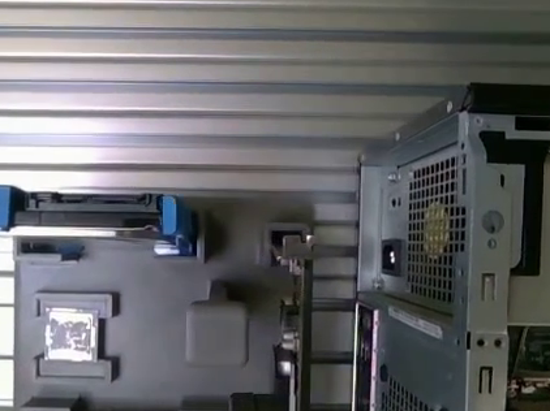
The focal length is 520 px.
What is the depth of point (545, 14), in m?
0.373
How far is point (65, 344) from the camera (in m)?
0.362
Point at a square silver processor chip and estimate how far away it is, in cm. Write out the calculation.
Location: (71, 331)
Endpoints: (44, 333), (96, 335)
Apparent span = sqrt((96 - 44)^2 + (335 - 333)^2) = 52 px
Physical span ≈ 3.7 cm
Distance = focal length * physical span / apparent span = 520 * 3.7 / 52 = 37.0 cm
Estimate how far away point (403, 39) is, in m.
0.375
